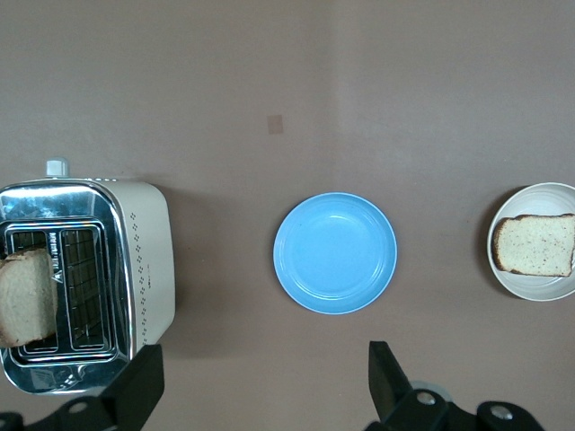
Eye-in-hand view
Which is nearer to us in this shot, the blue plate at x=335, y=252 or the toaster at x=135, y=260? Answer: Going with the toaster.
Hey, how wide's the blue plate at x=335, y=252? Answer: About 20.0 cm, judging by the image.
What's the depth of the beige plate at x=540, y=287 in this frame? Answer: Roughly 58.2 cm.
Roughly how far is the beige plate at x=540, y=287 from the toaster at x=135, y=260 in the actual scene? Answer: That's roughly 63.3 cm.
